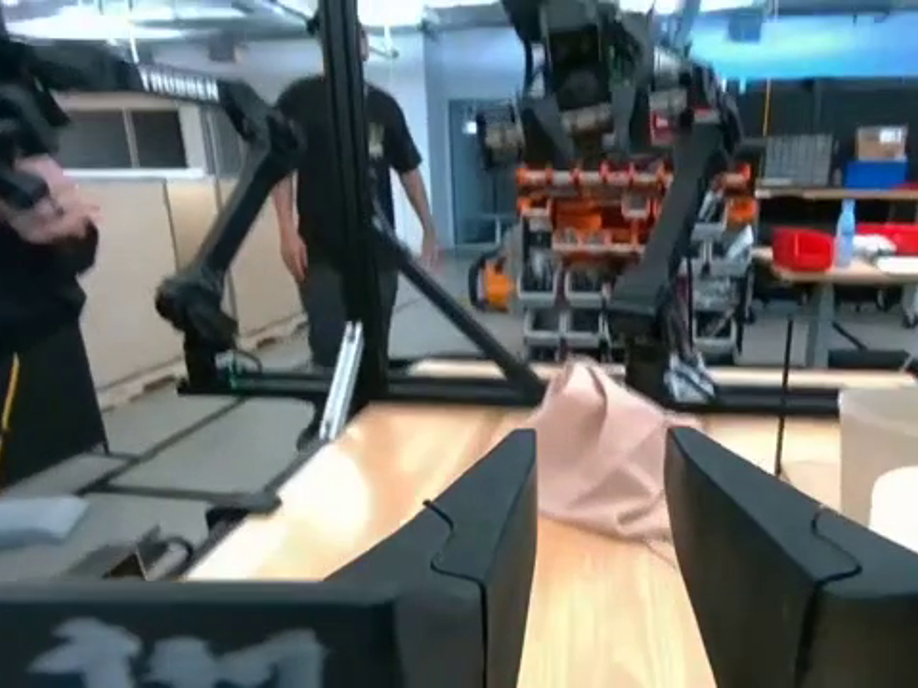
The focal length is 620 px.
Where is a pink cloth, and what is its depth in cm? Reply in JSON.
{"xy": [599, 423], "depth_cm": 54.3}
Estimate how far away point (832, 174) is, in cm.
361.7
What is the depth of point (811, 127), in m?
3.794
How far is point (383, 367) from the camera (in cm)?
80.2
